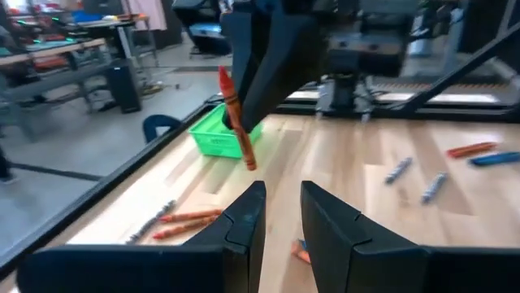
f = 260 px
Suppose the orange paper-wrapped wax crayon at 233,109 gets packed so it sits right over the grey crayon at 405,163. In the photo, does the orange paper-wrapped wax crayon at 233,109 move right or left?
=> right
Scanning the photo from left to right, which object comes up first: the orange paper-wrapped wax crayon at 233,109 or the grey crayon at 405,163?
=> the orange paper-wrapped wax crayon
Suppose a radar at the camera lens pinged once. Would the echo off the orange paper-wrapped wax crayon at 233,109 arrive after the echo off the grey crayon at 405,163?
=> no
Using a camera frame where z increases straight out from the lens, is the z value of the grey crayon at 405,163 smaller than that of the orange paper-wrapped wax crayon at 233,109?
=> no
